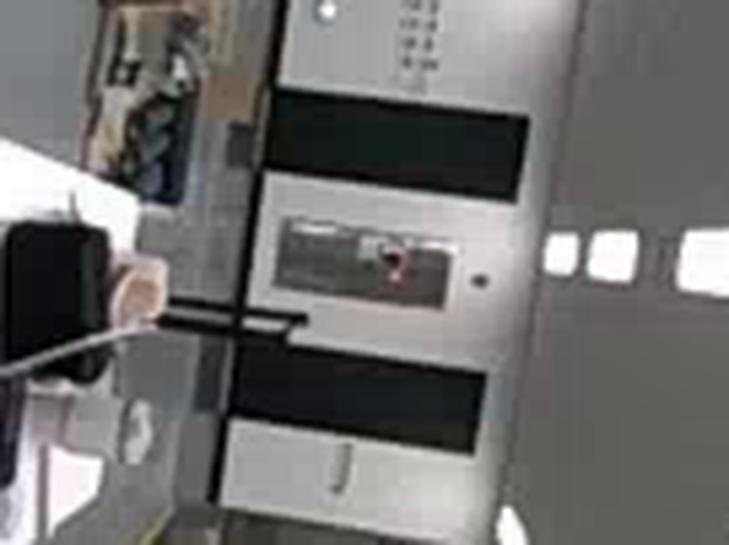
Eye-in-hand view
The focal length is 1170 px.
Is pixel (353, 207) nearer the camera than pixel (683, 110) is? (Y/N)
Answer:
N
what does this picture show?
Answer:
it's a blurry, tilted view of a pale panel with two black rectangles and a grey recessed-looking area between them, with some cluttered items off to the left.
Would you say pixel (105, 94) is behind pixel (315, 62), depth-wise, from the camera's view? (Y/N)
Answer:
N
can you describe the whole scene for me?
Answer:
a light-coloured panel with black rectangles and a grey section holding something small and dark red runs through the middle of a tilted, blurry shot. on the left there's a dark boxy object, a pale cable-like strip and a container of mixed items. the right side is a plain grey surface with a few bright white patches.
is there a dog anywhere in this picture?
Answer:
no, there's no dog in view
